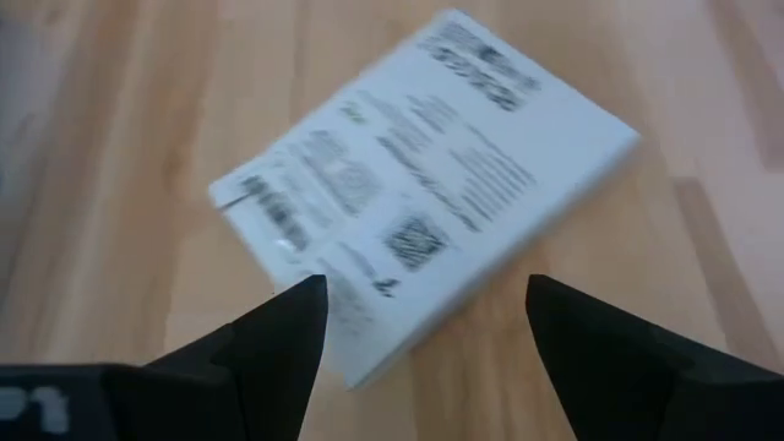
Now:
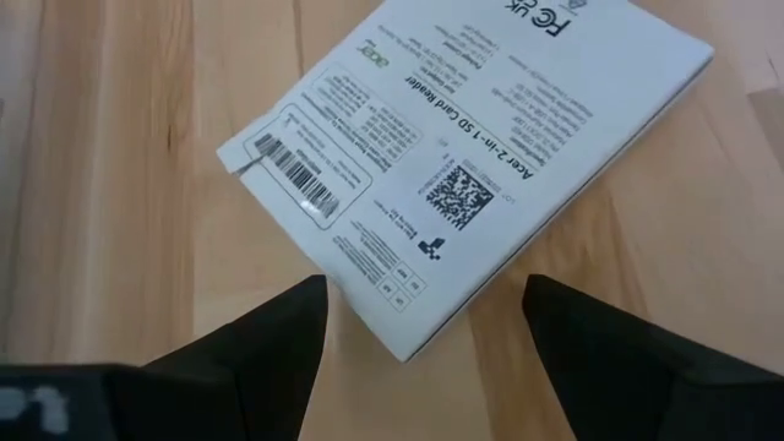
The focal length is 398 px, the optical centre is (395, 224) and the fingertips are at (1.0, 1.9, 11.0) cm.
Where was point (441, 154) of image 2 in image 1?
[402, 206]
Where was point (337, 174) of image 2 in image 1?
[311, 216]
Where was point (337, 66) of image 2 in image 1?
[322, 122]
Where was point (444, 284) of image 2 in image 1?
[395, 319]
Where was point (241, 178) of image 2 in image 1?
[227, 212]
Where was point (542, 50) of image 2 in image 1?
[496, 122]
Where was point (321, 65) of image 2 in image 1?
[308, 120]
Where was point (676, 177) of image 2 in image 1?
[606, 246]
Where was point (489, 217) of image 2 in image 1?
[438, 263]
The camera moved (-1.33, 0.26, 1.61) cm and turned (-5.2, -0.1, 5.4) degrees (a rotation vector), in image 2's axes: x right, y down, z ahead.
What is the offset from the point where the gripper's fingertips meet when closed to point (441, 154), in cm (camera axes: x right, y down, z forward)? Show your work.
Match in image 1: (402, 206)
Lens distortion: small
Corrected for the turn = (402, 206) rotated by (5.2, 0.1, -5.4) degrees = (399, 169)
Disparity in x = 399 - 441 = -42 px
Pixels from centre = 399 - 395 = 4 px
Depth = (focal length * move right - pixels from centre * move ahead) / disparity = (398 * (-1.33) - 4 * 1.61) / (-42) = (-529.34 - 6.44) / (-42) = -535.78 / (-42) = 12.8 cm
Right of the camera = (x - centre x) * depth / focal length = (441 - 395) * 12.8 / 398 = 1.5 cm
Down from the camera = (y - centre y) * depth / focal length = (154 - 224) * 12.8 / 398 = -2.3 cm
Offset = (right, down, depth) - fingertips = (1.5, -2.3, 12.8) - (1.0, 1.9, 11.0) = (0.5, -4.2, 1.8) cm
Between the fingers? no
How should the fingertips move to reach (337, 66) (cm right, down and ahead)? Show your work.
Match in image 1: (322, 122)
Lens distortion: small
Corrected for the turn = (322, 122) rotated by (5.2, 0.1, -5.4) degrees = (309, 90)
Disparity in x = 309 - 337 = -28 px
Pixels from centre = 309 - 395 = -86 px
Depth = (focal length * move right - pixels from centre * move ahead) / disparity = (398 * (-1.33) - (-86) * 1.61) / (-28) = (-529.34 - (-138.46)) / (-28) = -390.88 / (-28) = 14.0 cm
Right of the camera = (x - centre x) * depth / focal length = (337 - 395) * 14.0 / 398 = -2.0 cm
Down from the camera = (y - centre y) * depth / focal length = (66 - 224) * 14.0 / 398 = -5.6 cm
Offset = (right, down, depth) - fingertips = (-2.0, -5.6, 14.0) - (1.0, 1.9, 11.0) = (-3.0, -7.5, 3.0) cm
Between the fingers? no
